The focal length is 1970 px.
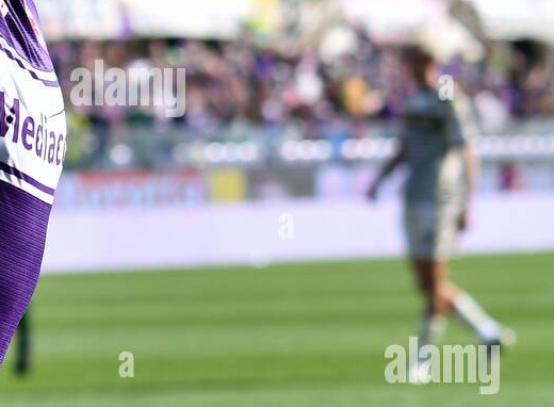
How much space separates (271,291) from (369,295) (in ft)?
3.88

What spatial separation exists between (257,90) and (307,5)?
3007mm

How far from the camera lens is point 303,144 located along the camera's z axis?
2792 cm

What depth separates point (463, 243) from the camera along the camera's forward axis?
29436 mm

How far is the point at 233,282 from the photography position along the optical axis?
23744mm

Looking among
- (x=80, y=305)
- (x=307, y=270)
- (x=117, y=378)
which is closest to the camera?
(x=117, y=378)

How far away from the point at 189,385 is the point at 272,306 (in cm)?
623

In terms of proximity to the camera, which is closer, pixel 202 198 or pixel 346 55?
pixel 202 198

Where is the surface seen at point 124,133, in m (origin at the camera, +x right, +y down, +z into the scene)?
(-2.02, -0.92, 26.08)

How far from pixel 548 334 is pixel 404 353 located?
2.44 metres

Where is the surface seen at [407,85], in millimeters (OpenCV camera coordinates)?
(2229, -2018, 33998)

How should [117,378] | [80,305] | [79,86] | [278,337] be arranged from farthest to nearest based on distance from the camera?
[79,86]
[80,305]
[278,337]
[117,378]

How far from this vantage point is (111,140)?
85.2 ft

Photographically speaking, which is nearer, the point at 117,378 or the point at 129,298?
the point at 117,378

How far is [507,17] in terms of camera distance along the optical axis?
37684 mm

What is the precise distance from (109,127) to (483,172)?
584cm

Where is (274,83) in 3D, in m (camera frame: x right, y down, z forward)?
(-0.04, -2.02, 33.23)

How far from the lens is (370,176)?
2859 cm

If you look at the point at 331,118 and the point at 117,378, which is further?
the point at 331,118

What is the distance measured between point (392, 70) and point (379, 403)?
2151cm

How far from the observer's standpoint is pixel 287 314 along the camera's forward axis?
64.3ft

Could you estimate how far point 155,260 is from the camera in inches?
1050

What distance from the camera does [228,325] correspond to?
18566 mm
